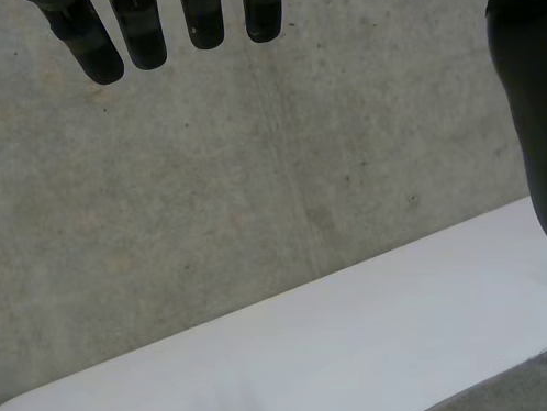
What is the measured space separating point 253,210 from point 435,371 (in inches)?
15.28

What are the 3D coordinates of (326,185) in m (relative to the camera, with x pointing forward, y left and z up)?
(0.747, -0.092, 0.035)

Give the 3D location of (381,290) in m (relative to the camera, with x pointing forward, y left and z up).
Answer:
(0.638, -0.160, -0.126)

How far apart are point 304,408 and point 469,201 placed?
55.4 cm

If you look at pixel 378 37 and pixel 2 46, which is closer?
pixel 2 46

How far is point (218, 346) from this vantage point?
62.6cm

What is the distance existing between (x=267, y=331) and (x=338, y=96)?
0.401 meters

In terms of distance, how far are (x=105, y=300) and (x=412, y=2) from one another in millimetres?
718

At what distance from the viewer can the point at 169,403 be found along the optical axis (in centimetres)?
52.0

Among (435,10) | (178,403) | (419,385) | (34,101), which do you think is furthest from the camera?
(435,10)

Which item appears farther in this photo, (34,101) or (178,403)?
(34,101)

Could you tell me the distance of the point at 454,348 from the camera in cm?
45.2

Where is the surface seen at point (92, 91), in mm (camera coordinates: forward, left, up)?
(640, 270, 170)

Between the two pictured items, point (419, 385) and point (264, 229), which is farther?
point (264, 229)

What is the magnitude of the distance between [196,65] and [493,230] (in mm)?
566

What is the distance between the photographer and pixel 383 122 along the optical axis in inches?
29.78

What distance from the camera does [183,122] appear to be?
0.677m

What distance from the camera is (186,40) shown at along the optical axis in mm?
662

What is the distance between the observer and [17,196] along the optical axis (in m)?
0.636

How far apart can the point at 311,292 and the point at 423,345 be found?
0.839 feet

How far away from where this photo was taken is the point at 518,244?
2.125ft

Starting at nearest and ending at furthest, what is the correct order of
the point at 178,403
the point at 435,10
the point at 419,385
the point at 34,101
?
the point at 419,385
the point at 178,403
the point at 34,101
the point at 435,10

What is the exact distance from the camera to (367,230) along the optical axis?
77.5cm
